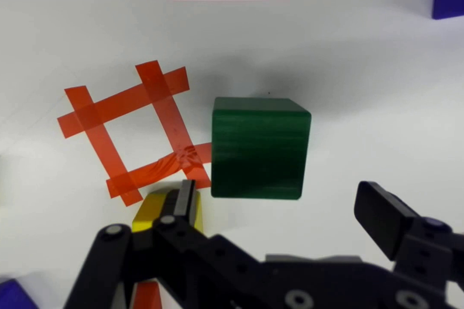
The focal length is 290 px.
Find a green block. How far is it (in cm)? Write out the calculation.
Location: (260, 125)
Edge pixels: (212, 146), (306, 149)
Apparent size = √((306 − 212)² + (149 − 146)²) = 94 px
True size ≈ 5.1 cm
Distance from the camera = focal length × true size / apparent size = 290 × 5.1 / 94 = 15.7 cm
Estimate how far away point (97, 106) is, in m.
0.244
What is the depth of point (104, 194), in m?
0.270
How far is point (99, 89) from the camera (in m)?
0.240
